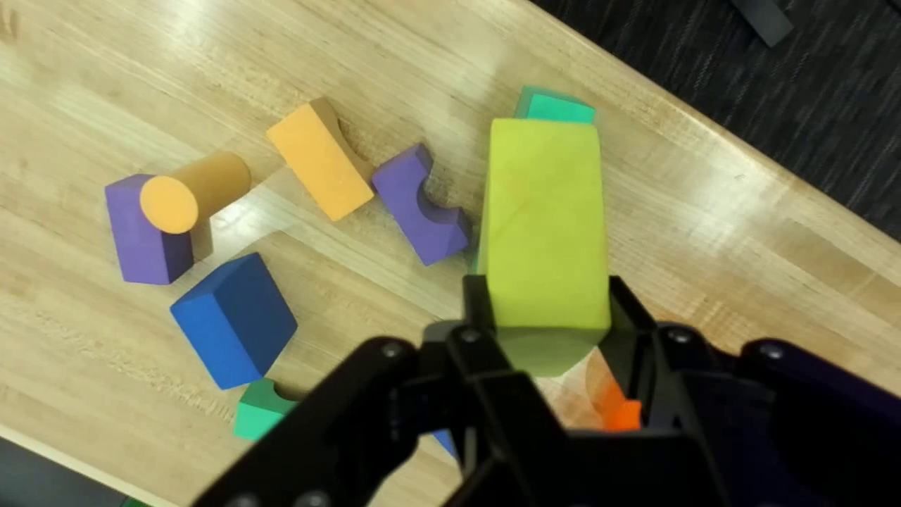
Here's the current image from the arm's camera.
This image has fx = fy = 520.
1. If the purple block at (436, 227) were shoved straight toward the orange cylinder at (186, 194), which way would it slide in the camera's view, right or left?
a. left
b. right
a.
2. Imagine showing someone this image flipped left-to-right; which object would they see farther left, the purple block at (436, 227) or the orange cylinder at (186, 194)?
a. the purple block
b. the orange cylinder
a.
